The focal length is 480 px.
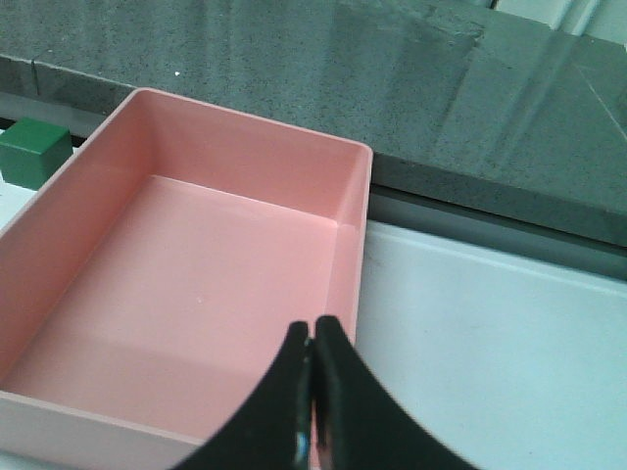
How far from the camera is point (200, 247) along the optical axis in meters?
0.474

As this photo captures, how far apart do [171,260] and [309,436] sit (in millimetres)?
404

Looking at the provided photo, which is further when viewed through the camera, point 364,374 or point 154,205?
point 154,205

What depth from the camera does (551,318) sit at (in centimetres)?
51.0

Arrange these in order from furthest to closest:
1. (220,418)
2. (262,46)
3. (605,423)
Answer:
(262,46) > (605,423) > (220,418)

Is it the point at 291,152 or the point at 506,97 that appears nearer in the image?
the point at 291,152

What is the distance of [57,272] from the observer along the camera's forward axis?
38.7 centimetres

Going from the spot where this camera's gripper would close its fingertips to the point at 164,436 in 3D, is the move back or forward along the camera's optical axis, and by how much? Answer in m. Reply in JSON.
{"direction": "forward", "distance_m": 0.130}

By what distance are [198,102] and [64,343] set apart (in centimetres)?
24.9

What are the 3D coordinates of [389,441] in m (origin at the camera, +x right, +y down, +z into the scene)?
(0.011, 0.030, 0.067)

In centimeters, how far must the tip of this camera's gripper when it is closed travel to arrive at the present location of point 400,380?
32.6

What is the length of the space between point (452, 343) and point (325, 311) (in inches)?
4.90

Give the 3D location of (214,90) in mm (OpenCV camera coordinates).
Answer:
(-103, -143, 518)

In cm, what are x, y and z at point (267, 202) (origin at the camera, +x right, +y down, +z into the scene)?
(-4.8, -2.4, 54.3)

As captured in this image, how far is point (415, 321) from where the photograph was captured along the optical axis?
0.468 m

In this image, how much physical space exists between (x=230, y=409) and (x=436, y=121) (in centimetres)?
39.4

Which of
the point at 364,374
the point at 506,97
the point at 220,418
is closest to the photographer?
the point at 364,374

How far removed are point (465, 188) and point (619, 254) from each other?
207 mm

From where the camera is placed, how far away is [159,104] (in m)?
0.482

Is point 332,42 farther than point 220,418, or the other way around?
point 332,42

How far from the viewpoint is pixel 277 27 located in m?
0.683

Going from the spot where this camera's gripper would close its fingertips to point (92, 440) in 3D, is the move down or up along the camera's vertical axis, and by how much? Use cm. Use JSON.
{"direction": "down", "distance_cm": 8.6}

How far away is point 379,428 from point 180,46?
0.584 meters

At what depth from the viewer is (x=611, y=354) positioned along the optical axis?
49.1 centimetres

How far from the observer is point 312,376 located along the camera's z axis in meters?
0.089

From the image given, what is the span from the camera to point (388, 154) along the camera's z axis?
49.9 cm

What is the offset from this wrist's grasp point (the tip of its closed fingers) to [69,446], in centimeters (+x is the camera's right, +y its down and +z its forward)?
(-14.1, 9.6, 16.2)
